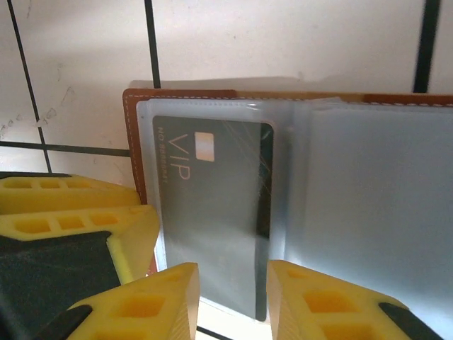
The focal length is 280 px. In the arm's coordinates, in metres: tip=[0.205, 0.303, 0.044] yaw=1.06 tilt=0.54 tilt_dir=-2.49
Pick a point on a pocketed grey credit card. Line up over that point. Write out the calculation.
Pocketed grey credit card: at (214, 162)
Going straight down, the gripper lands at: (256, 248)
Error right in the image ≈ -0.016 m
Error up in the image ≈ 0.033 m
Image right, in the arm's axes = (cos(yaw), sin(yaw)) = (cos(1.06), sin(1.06)) = (0.489, 0.872)
Image up, in the arm's axes = (-sin(yaw), cos(yaw)) = (-0.872, 0.489)
Move = error right * image right + error up * image up = -0.016 * (0.489, 0.872) + 0.033 * (-0.872, 0.489) = (-0.037, 0.002) m
Goal = tip + move = (0.205, 0.303) + (-0.037, 0.002) = (0.168, 0.305) m
Distance to move = sqrt((-0.037)^2 + 0.002^2) = 0.037 m
Lined up before the move (within 0.02 m)? 0.037 >= 0.02, so no
